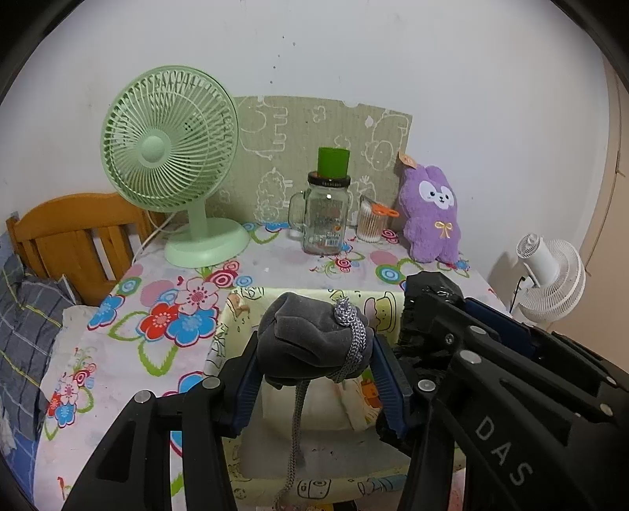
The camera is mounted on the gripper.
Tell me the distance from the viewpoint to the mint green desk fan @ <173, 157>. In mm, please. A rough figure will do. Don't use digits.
two hundred thirty-five millimetres
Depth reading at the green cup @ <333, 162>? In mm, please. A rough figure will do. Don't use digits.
three hundred fifty-two millimetres
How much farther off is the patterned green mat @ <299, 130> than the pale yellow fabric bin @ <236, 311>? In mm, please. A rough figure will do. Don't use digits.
two hundred forty-six millimetres
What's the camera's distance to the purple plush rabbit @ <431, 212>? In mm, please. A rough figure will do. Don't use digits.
four hundred twenty-seven millimetres
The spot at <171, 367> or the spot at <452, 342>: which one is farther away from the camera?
the spot at <171, 367>
